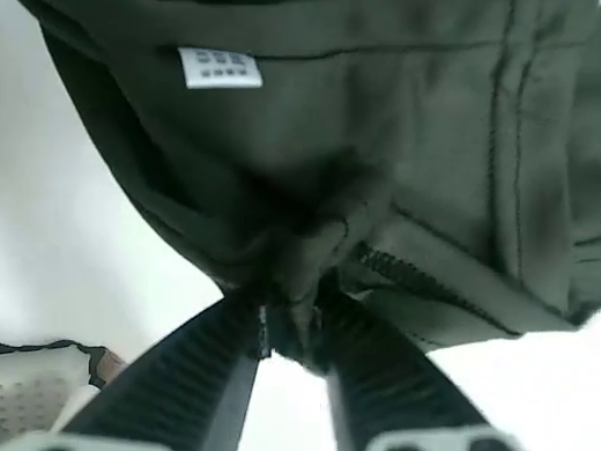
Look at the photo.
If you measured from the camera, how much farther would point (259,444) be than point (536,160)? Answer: 11.9 cm
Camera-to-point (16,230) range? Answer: 20.4 cm
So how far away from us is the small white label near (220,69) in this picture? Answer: 12.5 cm
